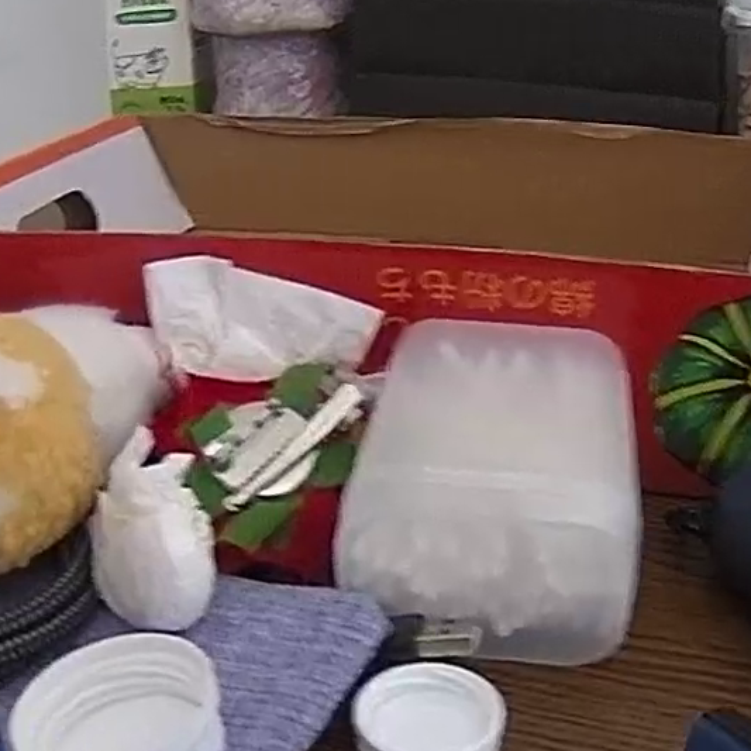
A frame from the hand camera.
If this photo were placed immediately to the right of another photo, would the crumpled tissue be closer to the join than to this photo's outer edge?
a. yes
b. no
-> a
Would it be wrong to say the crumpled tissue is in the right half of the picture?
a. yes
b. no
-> a
